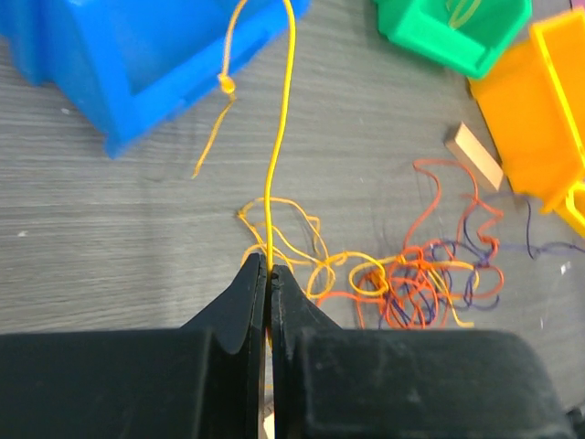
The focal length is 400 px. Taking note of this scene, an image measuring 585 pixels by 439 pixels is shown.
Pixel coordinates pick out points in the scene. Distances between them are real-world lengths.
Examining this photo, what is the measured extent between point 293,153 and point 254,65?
0.071 m

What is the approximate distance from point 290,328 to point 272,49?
0.879 feet

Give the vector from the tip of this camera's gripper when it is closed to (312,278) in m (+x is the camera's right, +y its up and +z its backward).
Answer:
(0.023, -0.025, -0.143)

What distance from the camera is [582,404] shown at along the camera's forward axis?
0.461 metres

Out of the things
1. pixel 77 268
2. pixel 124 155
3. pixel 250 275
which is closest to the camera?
pixel 250 275

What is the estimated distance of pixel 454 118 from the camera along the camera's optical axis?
40.8cm

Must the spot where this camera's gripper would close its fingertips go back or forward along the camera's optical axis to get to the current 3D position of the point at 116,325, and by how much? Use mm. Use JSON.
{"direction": "forward", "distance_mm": 70}

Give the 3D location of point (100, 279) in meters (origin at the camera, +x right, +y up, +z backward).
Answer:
(-0.108, -0.034, -0.217)

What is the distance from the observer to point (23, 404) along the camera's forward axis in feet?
0.097

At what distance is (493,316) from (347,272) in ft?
0.614

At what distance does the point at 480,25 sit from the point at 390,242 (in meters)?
0.238

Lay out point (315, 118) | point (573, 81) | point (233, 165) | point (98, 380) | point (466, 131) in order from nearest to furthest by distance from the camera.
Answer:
point (98, 380) → point (233, 165) → point (315, 118) → point (466, 131) → point (573, 81)

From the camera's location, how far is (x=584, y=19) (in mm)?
416

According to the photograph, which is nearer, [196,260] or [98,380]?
[98,380]

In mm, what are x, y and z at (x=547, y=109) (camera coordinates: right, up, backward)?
(241, 104, -381)

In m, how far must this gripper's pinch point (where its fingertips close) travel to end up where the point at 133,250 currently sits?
0.116

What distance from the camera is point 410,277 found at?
34.3cm

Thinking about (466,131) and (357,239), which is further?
(466,131)

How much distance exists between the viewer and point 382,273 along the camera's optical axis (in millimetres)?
322

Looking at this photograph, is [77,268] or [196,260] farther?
[196,260]

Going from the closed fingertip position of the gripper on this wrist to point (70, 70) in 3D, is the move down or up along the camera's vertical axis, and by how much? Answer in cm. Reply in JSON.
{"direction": "up", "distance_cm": 8.9}

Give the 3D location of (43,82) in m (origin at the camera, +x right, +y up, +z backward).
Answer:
(-0.138, 0.076, -0.212)

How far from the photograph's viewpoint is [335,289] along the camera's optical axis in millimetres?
302

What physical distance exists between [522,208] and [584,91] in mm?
142

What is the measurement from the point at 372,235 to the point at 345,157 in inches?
2.65

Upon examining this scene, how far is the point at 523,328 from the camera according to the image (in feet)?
1.380

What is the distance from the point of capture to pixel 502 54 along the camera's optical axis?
39.2 cm
